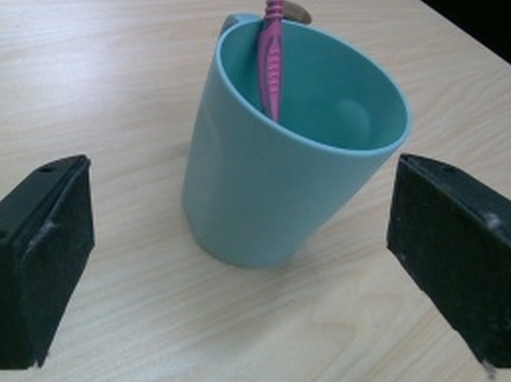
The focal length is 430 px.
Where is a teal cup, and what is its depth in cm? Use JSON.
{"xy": [274, 173], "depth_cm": 16.5}
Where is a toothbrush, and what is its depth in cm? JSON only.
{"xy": [266, 66], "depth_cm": 20.5}
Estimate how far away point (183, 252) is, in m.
0.224
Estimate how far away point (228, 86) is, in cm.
16.0
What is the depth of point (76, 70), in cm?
29.9
